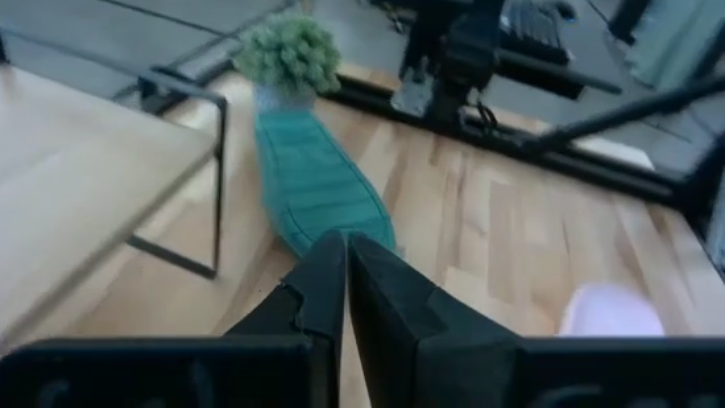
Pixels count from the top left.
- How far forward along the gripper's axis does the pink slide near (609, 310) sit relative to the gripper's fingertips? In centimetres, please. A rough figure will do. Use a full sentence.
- Along where the gripper points, the separation between its tips and the pink slide near (609, 310) is 23 cm.
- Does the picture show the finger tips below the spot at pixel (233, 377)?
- No.
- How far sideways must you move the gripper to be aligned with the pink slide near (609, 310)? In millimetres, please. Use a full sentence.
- The TCP must translate sideways to align with the pink slide near (609, 310), by 266 mm right.
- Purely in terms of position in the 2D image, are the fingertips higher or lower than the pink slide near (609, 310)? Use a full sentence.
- In the 2D image, the fingertips appear higher than the pink slide near (609, 310).
